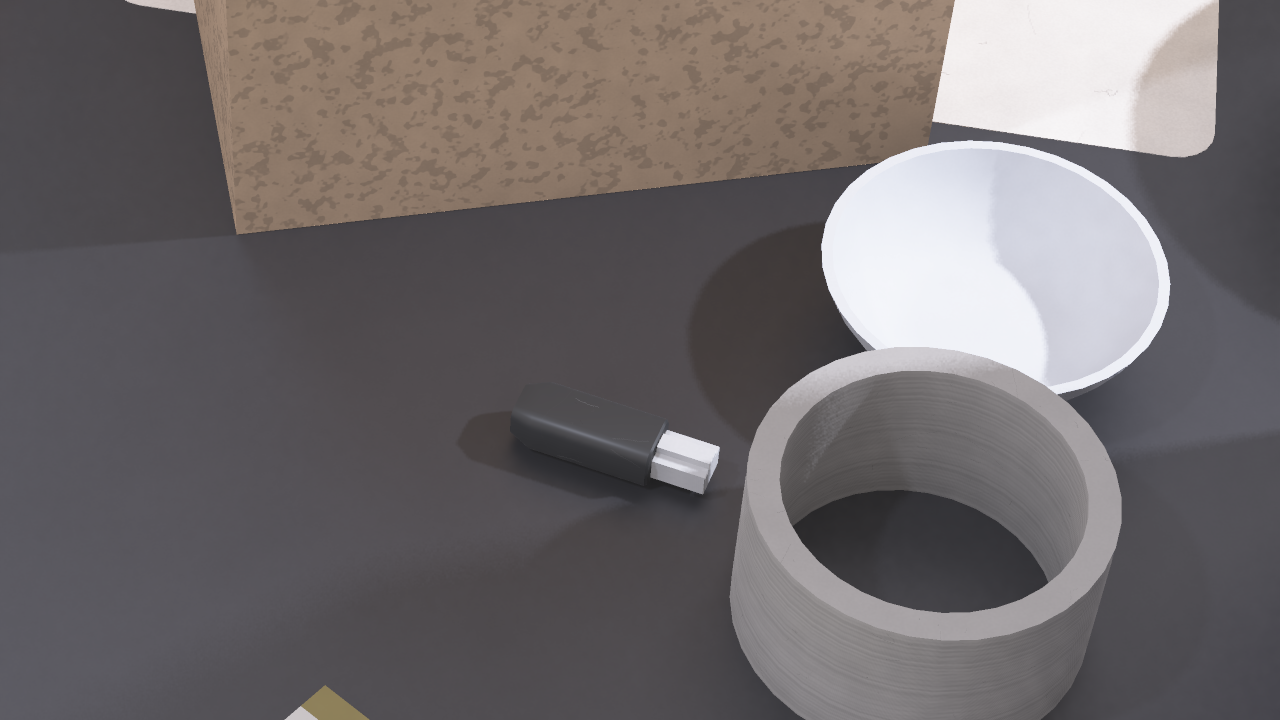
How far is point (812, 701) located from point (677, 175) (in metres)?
0.186

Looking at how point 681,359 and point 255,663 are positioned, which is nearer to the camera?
point 255,663

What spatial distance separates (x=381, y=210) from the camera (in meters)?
0.879

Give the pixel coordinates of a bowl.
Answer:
(997, 262)

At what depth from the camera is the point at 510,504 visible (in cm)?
81.7

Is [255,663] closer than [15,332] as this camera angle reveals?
Yes

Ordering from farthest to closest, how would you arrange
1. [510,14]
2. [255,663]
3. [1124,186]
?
[1124,186], [510,14], [255,663]

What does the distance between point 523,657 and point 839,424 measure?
100mm

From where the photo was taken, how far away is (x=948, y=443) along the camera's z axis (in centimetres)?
81.2

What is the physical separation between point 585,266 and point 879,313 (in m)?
0.083

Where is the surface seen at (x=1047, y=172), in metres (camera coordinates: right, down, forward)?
(0.114, -0.052, 0.875)

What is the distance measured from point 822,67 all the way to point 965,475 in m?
0.129

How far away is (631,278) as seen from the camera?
2.863 feet

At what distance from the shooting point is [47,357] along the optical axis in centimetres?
84.0

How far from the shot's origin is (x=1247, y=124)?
3.050 ft

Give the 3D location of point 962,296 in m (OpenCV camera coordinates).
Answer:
(0.089, -0.018, 0.871)

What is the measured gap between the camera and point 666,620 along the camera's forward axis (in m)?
0.796

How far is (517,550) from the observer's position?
80.7cm
